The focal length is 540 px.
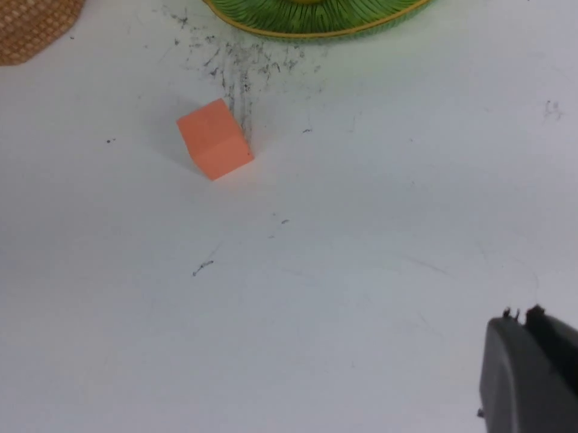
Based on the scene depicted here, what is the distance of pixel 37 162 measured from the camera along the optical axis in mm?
445

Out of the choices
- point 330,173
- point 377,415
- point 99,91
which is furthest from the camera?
point 99,91

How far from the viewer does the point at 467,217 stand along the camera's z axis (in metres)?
0.334

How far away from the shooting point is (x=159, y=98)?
0.438 meters

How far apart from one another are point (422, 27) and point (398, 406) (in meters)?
0.264

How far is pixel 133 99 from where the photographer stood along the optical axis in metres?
0.444

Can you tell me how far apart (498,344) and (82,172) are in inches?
15.61

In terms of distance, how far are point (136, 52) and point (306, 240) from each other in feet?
0.755

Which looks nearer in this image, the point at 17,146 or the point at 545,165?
the point at 545,165

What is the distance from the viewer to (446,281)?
32.3cm

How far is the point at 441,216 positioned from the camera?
339 mm

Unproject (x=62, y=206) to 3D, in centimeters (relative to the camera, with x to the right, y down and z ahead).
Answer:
(-17.1, -0.7, 42.1)

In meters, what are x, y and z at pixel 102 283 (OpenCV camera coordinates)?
(-0.130, 0.047, 0.386)

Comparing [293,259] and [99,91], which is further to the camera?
[99,91]

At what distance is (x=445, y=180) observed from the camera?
13.68 inches

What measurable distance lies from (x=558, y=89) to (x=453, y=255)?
131 millimetres

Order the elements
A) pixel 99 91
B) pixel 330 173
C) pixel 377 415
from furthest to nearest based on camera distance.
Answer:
1. pixel 99 91
2. pixel 330 173
3. pixel 377 415

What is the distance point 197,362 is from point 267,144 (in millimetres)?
159

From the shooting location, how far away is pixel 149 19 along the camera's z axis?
0.474 m

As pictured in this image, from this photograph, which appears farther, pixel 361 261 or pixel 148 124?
pixel 148 124

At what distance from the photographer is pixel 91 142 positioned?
438 millimetres

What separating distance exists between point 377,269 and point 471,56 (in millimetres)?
165

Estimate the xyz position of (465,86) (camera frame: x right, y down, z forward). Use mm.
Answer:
(119, -88, 369)
